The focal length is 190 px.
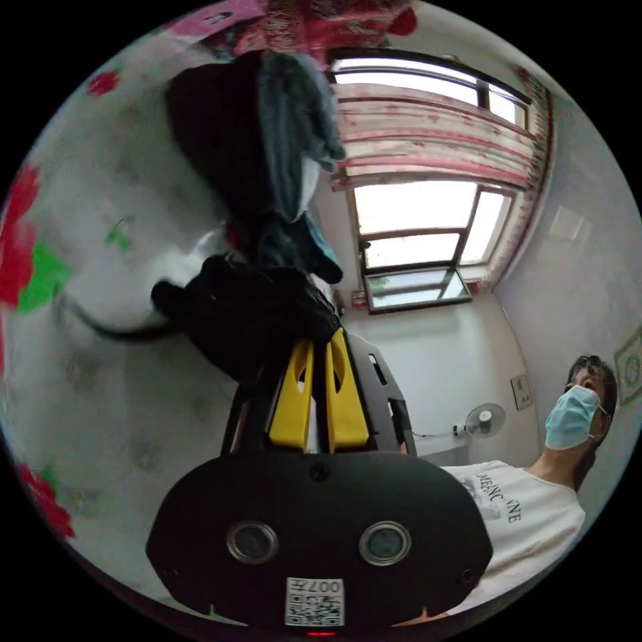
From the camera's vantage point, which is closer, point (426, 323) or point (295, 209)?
point (295, 209)

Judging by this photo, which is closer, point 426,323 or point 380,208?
point 380,208

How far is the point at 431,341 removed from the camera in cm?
225.7

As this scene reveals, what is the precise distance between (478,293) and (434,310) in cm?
88.1

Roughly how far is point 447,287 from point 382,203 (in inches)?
60.33

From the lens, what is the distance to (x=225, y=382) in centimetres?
30.5

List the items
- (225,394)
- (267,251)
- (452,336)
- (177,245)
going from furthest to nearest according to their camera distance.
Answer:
(452,336) → (267,251) → (225,394) → (177,245)

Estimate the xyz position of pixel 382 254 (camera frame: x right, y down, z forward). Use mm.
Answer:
(782, -948, 2299)

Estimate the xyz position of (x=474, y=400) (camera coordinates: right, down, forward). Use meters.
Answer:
(1.895, 0.932, 1.789)

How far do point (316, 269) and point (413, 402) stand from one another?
2153mm

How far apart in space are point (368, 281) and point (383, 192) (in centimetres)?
120.0

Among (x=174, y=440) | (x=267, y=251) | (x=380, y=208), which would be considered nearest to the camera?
(x=174, y=440)

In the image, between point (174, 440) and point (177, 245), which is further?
point (177, 245)

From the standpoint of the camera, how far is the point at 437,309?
2402mm

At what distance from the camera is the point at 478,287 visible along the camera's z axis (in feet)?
7.34

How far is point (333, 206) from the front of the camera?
4.717 ft

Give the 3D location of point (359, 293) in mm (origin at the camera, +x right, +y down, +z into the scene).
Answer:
(490, -444, 2507)

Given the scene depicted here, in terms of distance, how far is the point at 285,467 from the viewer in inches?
1.83

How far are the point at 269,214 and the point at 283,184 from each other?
105 mm

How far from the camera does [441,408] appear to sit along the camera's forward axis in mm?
1889

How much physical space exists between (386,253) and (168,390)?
254.3 centimetres

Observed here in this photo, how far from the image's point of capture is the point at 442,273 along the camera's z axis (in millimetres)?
2396

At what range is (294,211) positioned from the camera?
1.145 feet
